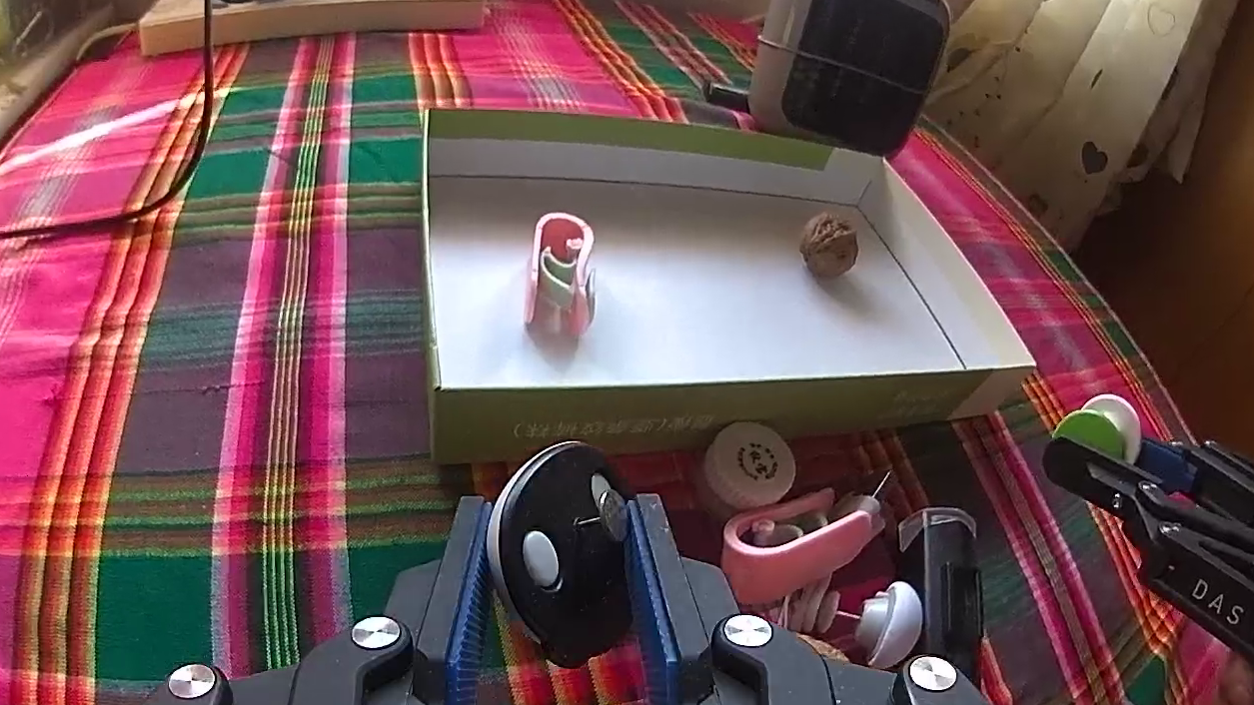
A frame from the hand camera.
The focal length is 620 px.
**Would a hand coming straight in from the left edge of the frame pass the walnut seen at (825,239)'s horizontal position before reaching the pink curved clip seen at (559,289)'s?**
no

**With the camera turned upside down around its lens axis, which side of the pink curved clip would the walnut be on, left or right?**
left

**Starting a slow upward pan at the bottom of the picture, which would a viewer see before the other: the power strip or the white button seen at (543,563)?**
the white button

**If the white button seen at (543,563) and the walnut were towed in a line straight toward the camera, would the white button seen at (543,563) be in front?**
yes

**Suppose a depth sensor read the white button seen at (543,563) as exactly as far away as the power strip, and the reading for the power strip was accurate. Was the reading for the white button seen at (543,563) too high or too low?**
too high

